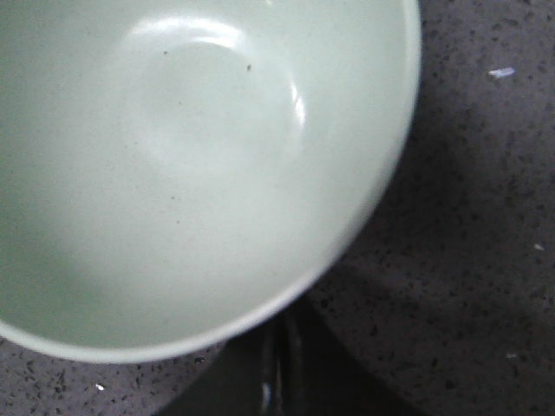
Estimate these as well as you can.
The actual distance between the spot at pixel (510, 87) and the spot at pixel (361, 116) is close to 6.4 cm.
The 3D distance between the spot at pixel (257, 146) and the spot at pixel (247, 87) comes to 2.0 cm.
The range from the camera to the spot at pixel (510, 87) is 13.6 cm.
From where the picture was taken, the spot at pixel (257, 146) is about 13.7 cm away.
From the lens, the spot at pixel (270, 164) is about 13.3 cm away.
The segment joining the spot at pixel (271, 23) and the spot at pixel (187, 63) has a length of 3.1 cm.
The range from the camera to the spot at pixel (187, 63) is 14.3 cm.
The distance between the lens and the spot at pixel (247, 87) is 14.0 cm.
